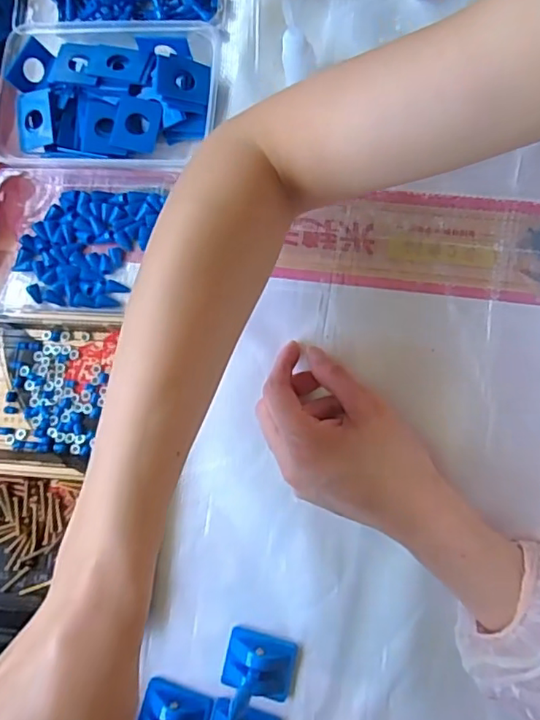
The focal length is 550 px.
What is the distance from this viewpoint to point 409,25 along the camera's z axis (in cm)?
39.0

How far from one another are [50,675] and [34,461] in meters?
0.210

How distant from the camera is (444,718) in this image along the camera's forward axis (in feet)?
1.251

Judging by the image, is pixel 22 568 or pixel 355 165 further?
pixel 22 568

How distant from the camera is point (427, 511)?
33.1 cm

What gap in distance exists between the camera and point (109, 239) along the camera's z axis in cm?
42.3

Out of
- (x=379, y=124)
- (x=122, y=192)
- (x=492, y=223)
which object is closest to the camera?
(x=379, y=124)

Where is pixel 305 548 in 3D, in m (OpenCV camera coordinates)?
(0.026, 0.122, 0.399)

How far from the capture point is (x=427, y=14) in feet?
1.273

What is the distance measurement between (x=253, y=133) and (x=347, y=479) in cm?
20.6

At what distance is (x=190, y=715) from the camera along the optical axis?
0.407 m

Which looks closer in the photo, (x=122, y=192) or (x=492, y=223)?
(x=492, y=223)

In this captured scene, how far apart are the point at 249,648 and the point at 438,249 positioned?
11.62 inches

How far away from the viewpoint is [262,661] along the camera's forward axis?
39.1cm

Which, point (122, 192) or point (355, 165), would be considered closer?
point (355, 165)

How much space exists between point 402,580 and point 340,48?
1.272 ft

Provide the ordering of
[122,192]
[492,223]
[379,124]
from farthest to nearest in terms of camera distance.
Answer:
[122,192]
[492,223]
[379,124]

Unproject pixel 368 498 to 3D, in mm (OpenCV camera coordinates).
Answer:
(59, 77, 337)

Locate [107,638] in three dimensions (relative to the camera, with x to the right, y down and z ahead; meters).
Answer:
(-0.060, 0.101, 0.235)

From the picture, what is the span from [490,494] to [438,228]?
0.184 metres

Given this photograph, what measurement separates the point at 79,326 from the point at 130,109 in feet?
0.551

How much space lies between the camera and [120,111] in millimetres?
405

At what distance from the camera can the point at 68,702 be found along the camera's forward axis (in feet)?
0.751
